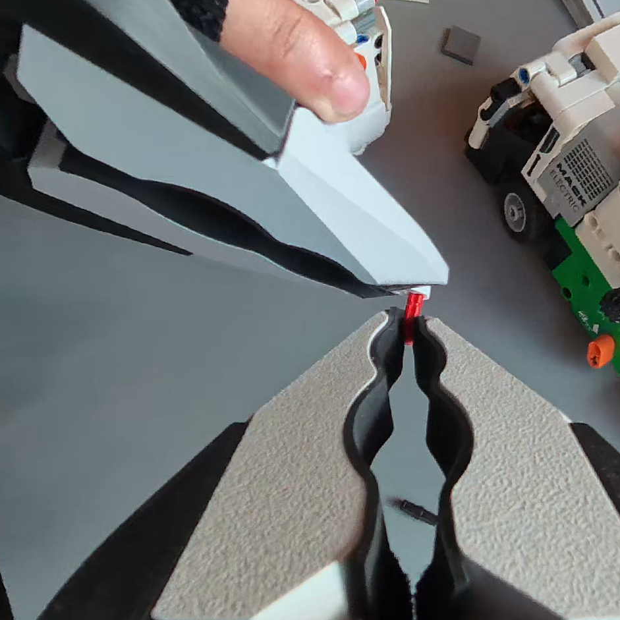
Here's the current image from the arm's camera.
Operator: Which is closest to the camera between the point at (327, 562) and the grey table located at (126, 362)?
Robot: Measured from the camera, the closer of the point at (327, 562) and the grey table located at (126, 362) is the point at (327, 562).
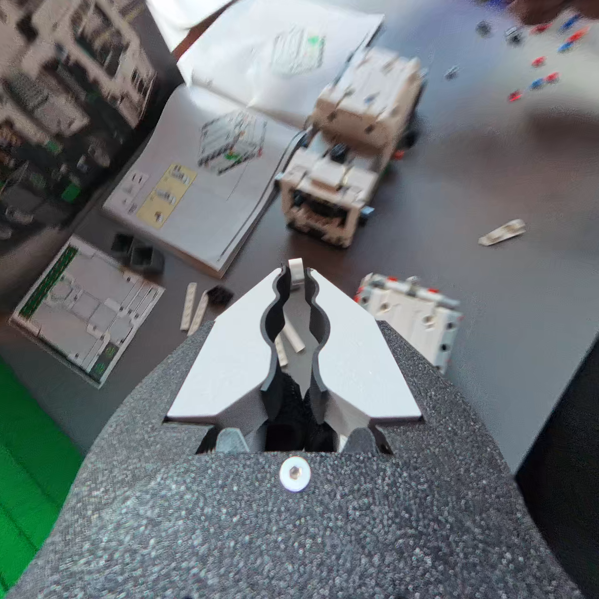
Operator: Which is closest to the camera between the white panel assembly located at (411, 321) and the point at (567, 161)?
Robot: Measured from the camera, the closer of the white panel assembly located at (411, 321) and the point at (567, 161) is the white panel assembly located at (411, 321).
